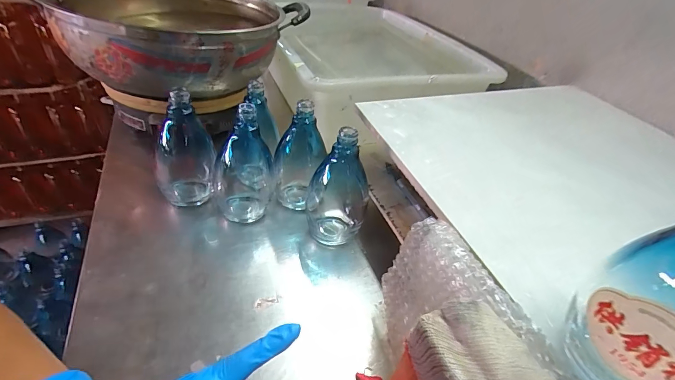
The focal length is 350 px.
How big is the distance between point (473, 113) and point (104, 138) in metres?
1.054

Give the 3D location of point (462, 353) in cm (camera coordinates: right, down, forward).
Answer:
(6.9, 9.0, 19.2)

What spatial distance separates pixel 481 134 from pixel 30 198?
1349mm

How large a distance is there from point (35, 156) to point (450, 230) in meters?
1.228

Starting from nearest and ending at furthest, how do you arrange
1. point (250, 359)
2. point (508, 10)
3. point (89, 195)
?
point (250, 359), point (508, 10), point (89, 195)

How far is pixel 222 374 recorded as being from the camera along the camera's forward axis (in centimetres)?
20.1

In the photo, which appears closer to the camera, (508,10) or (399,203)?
(399,203)

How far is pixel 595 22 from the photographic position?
1.826 feet

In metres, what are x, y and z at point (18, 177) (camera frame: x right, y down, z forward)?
(-0.979, -0.040, 1.066)

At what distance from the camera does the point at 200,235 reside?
411 mm

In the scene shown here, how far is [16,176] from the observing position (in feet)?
3.488

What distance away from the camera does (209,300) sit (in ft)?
1.131

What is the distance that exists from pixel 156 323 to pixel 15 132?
1036 millimetres

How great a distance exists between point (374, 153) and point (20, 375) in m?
0.420

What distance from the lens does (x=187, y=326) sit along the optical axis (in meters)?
0.323

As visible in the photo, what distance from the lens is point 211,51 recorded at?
0.451 metres

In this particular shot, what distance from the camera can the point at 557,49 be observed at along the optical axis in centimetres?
62.9

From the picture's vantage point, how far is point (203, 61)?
0.454 metres

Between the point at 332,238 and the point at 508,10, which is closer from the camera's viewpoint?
the point at 332,238

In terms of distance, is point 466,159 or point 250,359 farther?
point 466,159

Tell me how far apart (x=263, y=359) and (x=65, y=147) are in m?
1.143

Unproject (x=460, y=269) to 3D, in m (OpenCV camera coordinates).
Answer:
(0.086, 0.056, 0.243)

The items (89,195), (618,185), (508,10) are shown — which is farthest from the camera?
(89,195)
